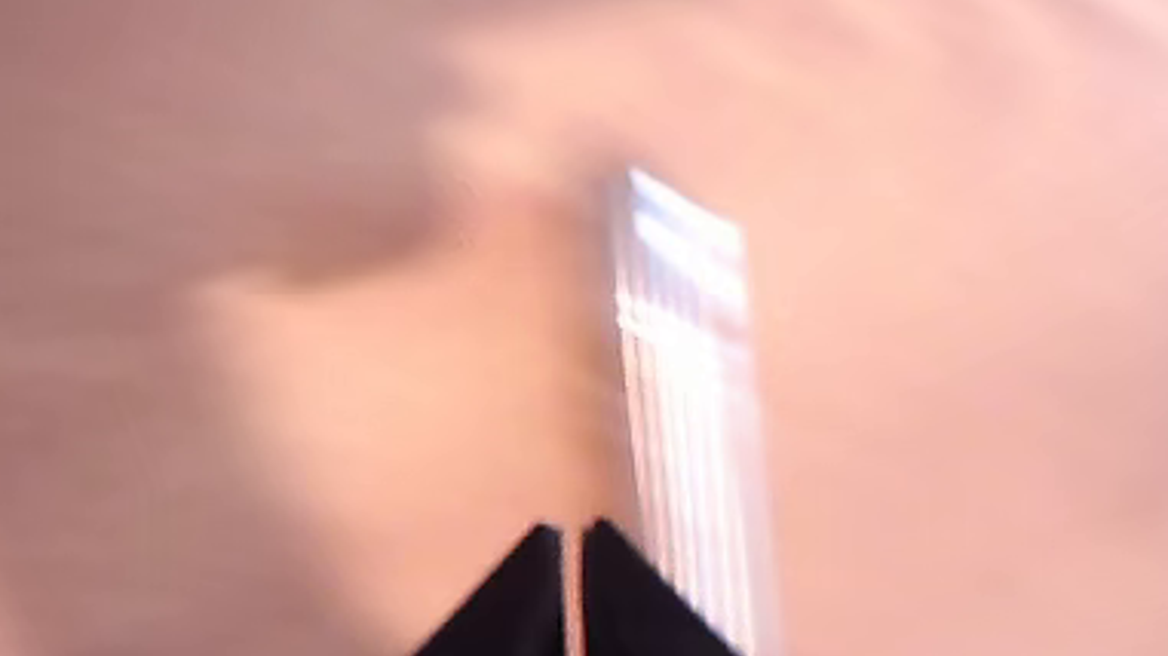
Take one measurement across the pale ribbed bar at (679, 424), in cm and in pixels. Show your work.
Real size: about 2.7 cm
Endpoints: (619, 430), (762, 416)
Size in pixels = sqrt((762 - 619)^2 + (430 - 416)^2) = 144 px
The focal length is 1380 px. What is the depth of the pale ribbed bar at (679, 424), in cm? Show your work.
Distance = focal length * real size / size in pixels = 1380 * 2.7 / 144 = 25.9 cm
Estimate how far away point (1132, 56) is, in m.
0.257
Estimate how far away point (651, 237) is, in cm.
24.1
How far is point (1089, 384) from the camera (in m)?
0.264
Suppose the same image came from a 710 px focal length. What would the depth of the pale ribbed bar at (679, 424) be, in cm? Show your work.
Distance = focal length * real size / size in pixels = 710 * 2.7 / 144 = 13.3 cm
